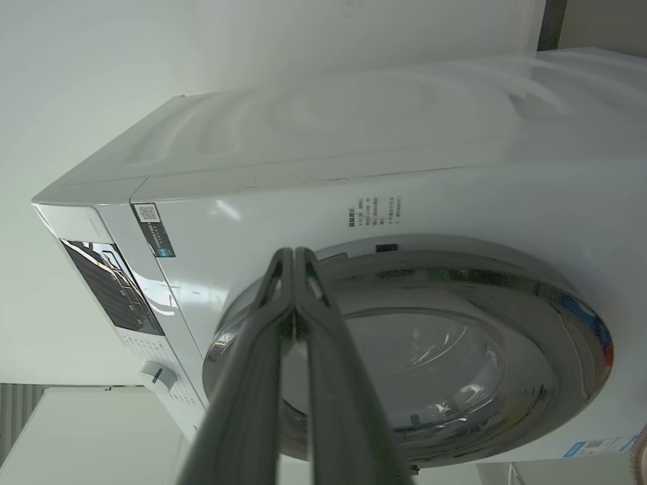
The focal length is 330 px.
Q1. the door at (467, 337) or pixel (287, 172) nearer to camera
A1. pixel (287, 172)

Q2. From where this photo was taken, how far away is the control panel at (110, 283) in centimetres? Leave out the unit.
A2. 37.9

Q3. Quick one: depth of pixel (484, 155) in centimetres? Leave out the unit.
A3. 32.3

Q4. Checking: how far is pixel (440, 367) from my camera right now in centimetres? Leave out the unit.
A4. 52.6

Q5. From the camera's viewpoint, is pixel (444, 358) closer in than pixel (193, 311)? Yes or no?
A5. no

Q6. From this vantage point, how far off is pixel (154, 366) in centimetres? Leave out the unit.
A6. 46.7

